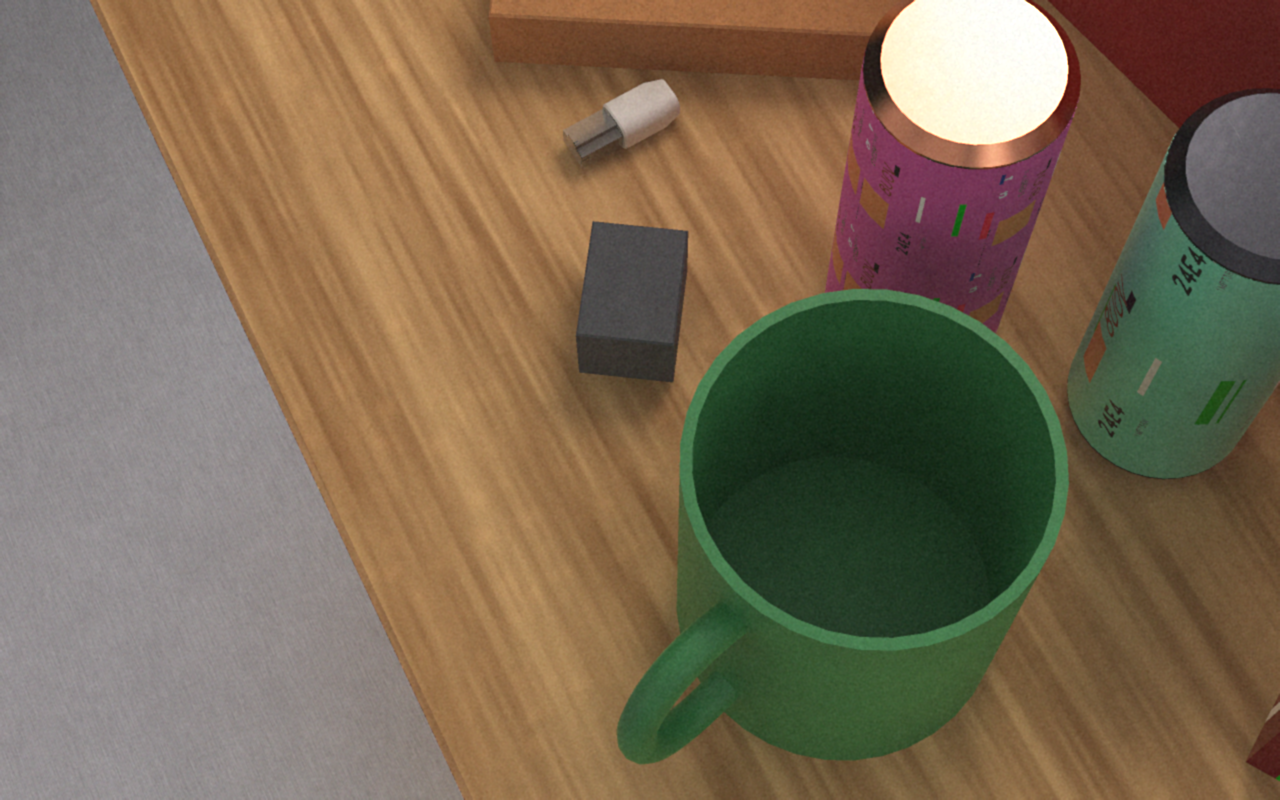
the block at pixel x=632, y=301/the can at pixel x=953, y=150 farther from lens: The block.
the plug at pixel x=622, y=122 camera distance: 622 millimetres.
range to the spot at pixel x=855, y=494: 582 millimetres.
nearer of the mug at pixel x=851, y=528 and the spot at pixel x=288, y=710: The mug at pixel x=851, y=528.
